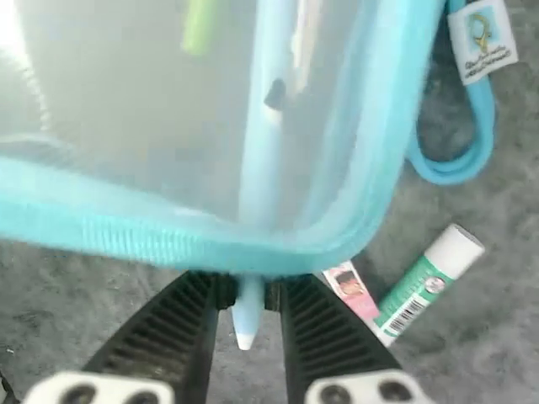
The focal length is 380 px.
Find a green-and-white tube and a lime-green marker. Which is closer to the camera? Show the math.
Green-and-white tube: at (428, 284), depth ≈ 19.8 cm
Lime-green marker: at (198, 25), depth ≈ 15.0 cm
Comparison: 15.0 < 19.8
Closer: lime-green marker
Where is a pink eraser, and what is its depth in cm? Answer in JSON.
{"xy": [349, 286], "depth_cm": 20.0}
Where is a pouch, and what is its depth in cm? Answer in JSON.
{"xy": [126, 126], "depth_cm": 15.6}
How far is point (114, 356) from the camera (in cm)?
8.0
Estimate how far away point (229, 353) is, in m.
0.240
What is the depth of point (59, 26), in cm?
14.8
